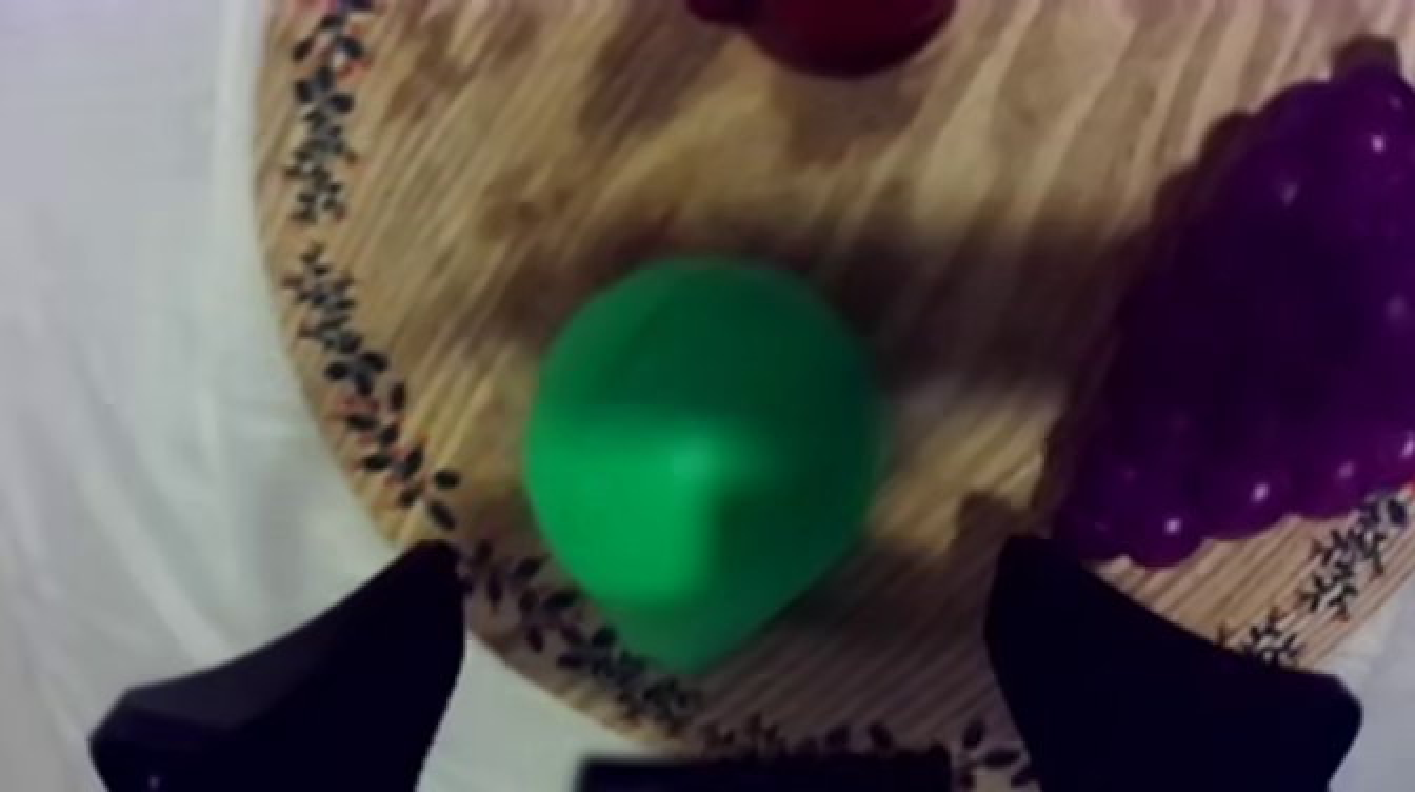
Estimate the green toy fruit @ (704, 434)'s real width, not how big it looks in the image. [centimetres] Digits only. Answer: 6.4
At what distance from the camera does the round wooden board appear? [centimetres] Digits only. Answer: 18.6
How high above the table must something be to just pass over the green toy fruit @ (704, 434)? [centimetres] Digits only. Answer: 6.4
